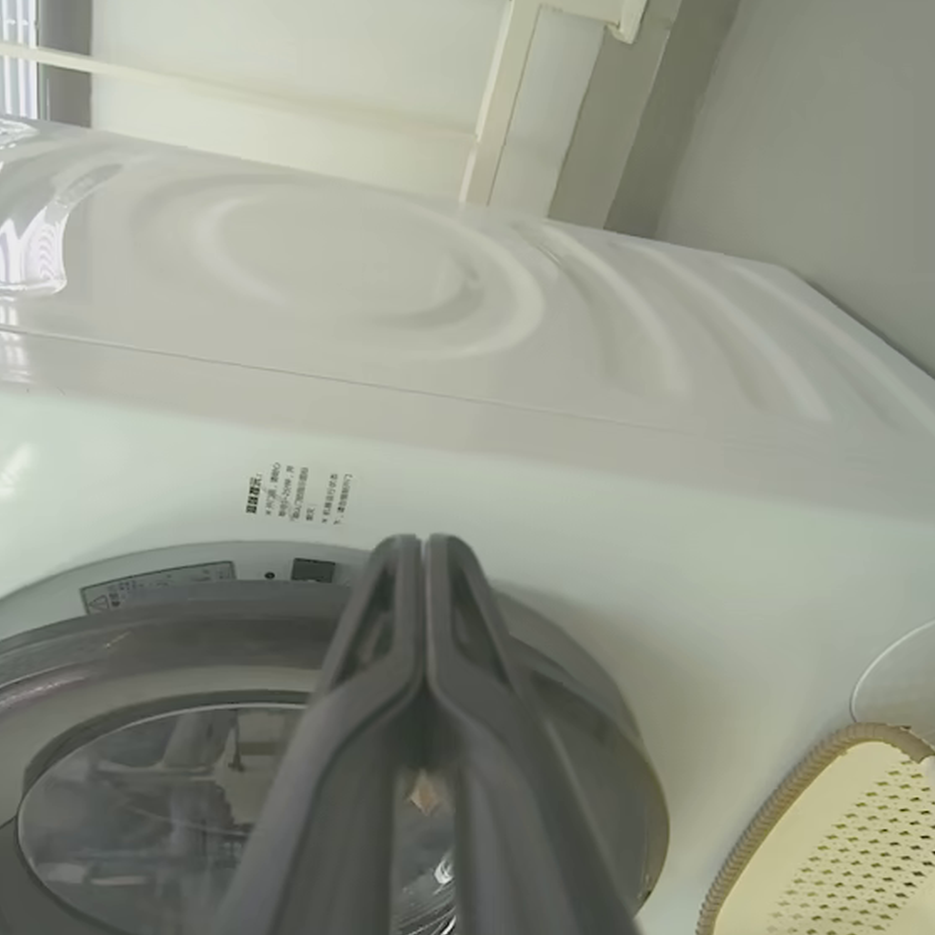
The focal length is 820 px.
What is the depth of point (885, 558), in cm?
40.9
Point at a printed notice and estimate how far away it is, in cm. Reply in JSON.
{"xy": [294, 491], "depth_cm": 36.1}
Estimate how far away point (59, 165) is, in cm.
54.6
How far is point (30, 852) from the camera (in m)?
0.484
